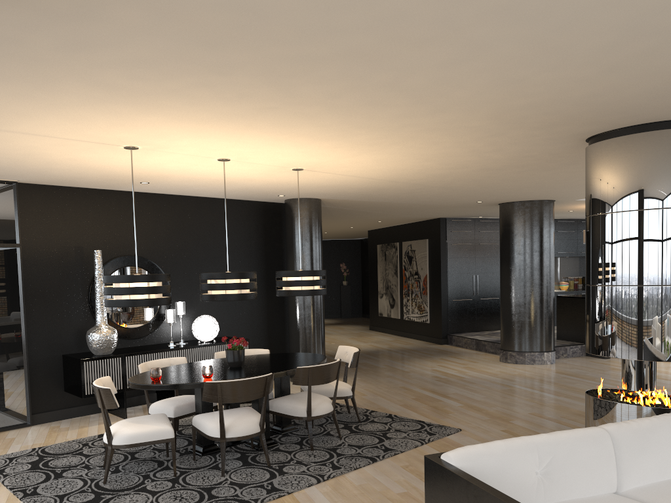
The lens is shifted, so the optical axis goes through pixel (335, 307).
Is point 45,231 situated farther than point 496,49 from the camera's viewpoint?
Yes

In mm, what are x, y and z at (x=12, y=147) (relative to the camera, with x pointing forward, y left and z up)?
(4688, 2616, 1296)

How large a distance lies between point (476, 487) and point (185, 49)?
240 centimetres

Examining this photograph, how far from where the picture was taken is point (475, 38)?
271cm

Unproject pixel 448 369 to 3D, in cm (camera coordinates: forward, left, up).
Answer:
(952, -186, -102)

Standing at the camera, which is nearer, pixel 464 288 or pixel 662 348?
pixel 662 348

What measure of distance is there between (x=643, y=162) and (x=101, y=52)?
3893 mm

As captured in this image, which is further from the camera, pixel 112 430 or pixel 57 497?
pixel 112 430

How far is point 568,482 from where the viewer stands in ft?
9.47

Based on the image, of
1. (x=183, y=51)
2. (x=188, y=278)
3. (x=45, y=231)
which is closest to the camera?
(x=183, y=51)

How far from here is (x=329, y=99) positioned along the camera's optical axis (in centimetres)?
361

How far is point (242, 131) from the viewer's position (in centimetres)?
439

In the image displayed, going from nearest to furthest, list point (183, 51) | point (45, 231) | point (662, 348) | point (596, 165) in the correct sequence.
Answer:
point (183, 51)
point (662, 348)
point (596, 165)
point (45, 231)

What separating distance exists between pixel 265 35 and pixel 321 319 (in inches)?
245

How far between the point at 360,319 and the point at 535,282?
32.8ft

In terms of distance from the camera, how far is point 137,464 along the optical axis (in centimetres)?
509

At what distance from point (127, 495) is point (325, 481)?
4.95 ft

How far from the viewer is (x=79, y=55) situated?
2796mm

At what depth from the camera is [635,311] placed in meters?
4.58

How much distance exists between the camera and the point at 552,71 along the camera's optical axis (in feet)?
10.5

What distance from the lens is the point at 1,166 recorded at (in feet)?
17.9

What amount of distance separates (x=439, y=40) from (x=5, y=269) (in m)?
5.54

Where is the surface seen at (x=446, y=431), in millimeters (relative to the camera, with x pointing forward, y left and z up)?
(5813, -1116, -1257)
